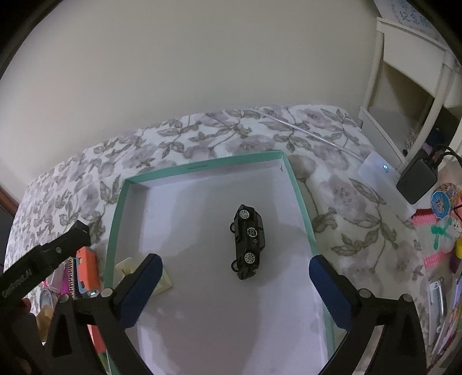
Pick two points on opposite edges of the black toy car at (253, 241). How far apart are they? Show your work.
Physical size ≈ 2.9 cm
Edge pixels: (235, 242), (264, 241)
Size in pixels = √((264 - 235)² + (242 - 241)²) = 29 px
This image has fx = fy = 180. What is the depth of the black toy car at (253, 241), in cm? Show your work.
Distance from the camera = focal length · physical size / size in pixels = 180 · 2.9 / 29 = 18.0 cm
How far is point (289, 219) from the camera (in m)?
0.199
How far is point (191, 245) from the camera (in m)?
0.195
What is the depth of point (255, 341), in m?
0.134
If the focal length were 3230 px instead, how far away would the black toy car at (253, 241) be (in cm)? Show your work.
Distance from the camera = focal length · physical size / size in pixels = 3230 · 2.9 / 29 = 323.0 cm
